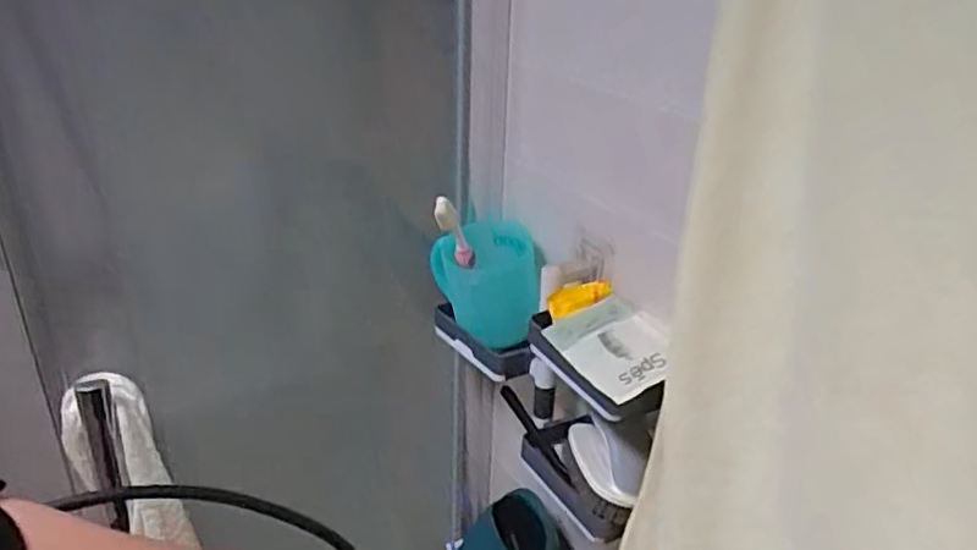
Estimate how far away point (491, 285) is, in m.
0.703
